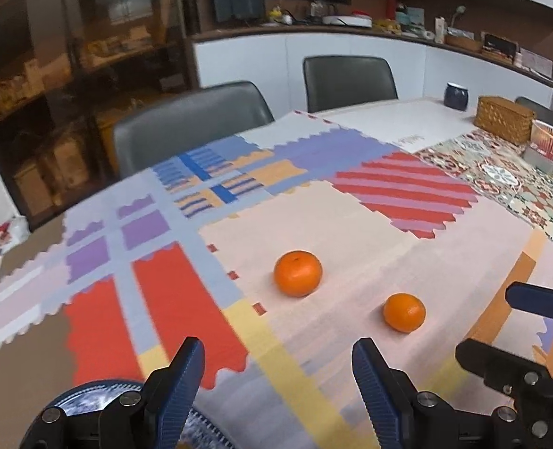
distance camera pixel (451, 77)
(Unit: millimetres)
Somewhere near 1477 millimetres.
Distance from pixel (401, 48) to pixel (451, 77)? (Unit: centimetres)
That's roughly 41.2 centimetres.
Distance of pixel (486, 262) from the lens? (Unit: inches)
10.2 inches, roughly.
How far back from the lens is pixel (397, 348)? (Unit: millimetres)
I'd estimate 197 millimetres.
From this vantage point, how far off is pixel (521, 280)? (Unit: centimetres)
About 23.3 centimetres from the camera.
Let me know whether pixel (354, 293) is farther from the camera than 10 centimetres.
yes
